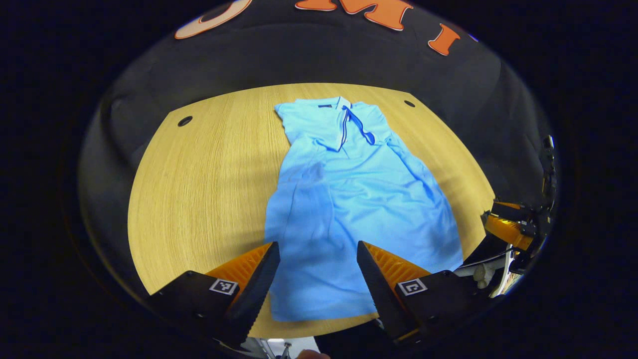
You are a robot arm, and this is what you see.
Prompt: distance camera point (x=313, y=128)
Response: Approximately 331 mm.

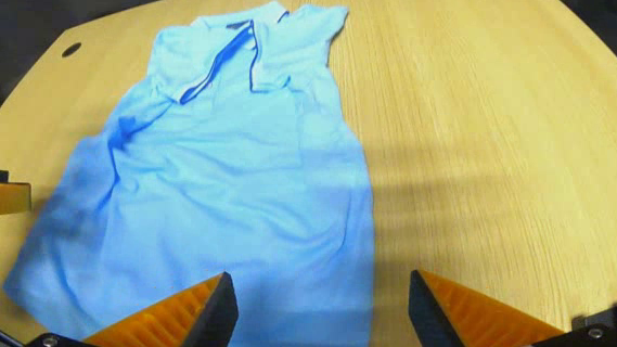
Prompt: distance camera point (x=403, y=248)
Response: Approximately 242 mm.

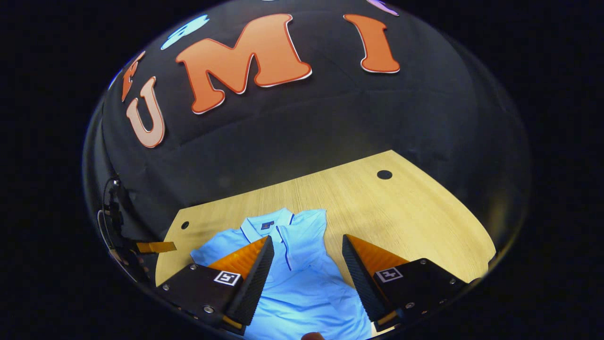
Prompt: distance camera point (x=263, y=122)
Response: Approximately 400 mm.

